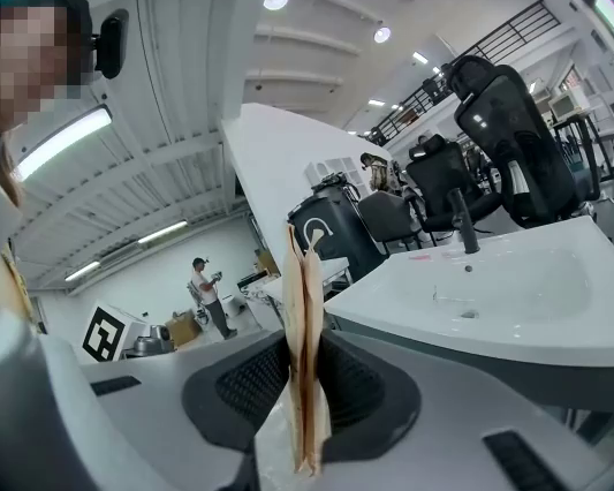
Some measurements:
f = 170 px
Operator: Find the distance between the spot at pixel x=230, y=303 and the spot at pixel x=431, y=319. Measure in metres. A rough figure will do.
Robot: approx. 4.6 m
Operator: Which lies at a shorter distance from the camera: the spot at pixel x=437, y=176 or the spot at pixel x=158, y=311?
Robot: the spot at pixel x=437, y=176
Operator: Determine whether the spot at pixel x=302, y=85 or the spot at pixel x=312, y=178 is closer to the camera.
Robot: the spot at pixel x=312, y=178
Operator: How much deeper does the spot at pixel x=308, y=103 sit in the image than the spot at pixel x=230, y=303? Measure in metres. A rough figure will do.
Robot: approx. 0.7 m
Operator: How far does the spot at pixel x=431, y=319 lie from the point of view of this shot? Measure in metres. A rough figure will do.
Robot: approx. 0.3 m
Operator: How far does the spot at pixel x=158, y=311 sit from the spot at pixel x=312, y=178? Measure in metres. A rough figure will do.
Robot: approx. 4.7 m
Operator: Find the distance between the spot at pixel x=437, y=176 and the spot at pixel x=302, y=85. Measure in metres. A rough figure will do.
Robot: approx. 5.6 m
